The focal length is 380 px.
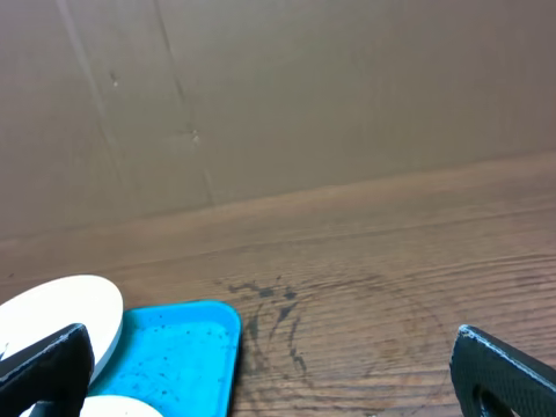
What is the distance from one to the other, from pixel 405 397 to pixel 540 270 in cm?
19.3

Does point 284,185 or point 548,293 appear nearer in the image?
point 548,293

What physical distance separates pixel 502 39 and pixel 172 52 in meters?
0.46

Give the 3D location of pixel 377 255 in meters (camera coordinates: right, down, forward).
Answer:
(0.112, 0.053, 0.429)

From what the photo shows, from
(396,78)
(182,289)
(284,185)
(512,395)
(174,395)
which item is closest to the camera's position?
(512,395)

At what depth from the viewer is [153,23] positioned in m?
0.52

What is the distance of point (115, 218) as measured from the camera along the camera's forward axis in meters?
0.67

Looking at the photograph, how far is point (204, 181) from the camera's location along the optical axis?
24.71 inches

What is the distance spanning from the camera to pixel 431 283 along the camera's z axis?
37.1 centimetres

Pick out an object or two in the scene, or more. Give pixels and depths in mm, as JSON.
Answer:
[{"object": "cardboard wall", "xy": [273, 93], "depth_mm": 556}, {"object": "white plate", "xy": [31, 324], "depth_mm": 403}]

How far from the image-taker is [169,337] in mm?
371

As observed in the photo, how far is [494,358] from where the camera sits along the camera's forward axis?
0.08 m

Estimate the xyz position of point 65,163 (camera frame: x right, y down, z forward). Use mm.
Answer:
(-362, -76, 629)

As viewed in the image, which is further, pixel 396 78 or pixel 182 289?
pixel 396 78

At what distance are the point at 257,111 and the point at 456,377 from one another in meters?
0.52

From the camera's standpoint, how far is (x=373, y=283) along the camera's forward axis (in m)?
0.39

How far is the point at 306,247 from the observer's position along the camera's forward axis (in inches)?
18.64

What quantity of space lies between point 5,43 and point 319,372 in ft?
2.06
